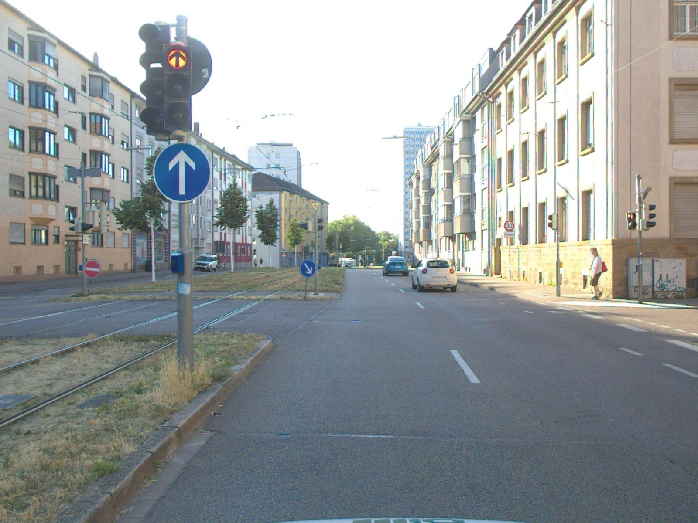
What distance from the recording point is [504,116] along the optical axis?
137 feet

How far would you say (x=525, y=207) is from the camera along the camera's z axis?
38.0 meters

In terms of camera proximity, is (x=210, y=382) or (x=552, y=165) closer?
(x=210, y=382)

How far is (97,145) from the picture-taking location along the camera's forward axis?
5537 cm

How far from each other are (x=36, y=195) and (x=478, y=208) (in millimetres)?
29560

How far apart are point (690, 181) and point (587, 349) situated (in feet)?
53.0

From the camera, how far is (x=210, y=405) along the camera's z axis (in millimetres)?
6752

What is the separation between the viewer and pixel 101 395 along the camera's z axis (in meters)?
7.44

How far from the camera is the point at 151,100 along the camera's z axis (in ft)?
23.6

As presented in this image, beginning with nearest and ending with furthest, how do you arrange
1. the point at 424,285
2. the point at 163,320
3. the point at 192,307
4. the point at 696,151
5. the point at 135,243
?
the point at 163,320 < the point at 192,307 < the point at 696,151 < the point at 424,285 < the point at 135,243

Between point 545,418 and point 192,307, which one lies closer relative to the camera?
point 545,418

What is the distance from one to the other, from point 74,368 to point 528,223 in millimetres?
30140

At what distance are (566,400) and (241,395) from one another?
11.5ft

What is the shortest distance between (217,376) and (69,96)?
4927 centimetres

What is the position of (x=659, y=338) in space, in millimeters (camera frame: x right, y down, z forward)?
(5799, 1381, 12981)

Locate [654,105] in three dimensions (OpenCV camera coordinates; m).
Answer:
(10.90, -5.32, 24.78)

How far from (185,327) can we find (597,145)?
18.2 m

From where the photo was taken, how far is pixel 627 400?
7.60 metres

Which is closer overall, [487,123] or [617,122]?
[617,122]

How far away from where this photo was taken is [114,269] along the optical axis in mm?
60186

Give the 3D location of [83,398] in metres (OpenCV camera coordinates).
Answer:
(-2.67, 1.32, 7.19)

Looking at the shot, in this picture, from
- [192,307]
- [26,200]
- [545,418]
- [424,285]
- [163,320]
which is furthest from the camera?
[26,200]

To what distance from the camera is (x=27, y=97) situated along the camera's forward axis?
147 feet
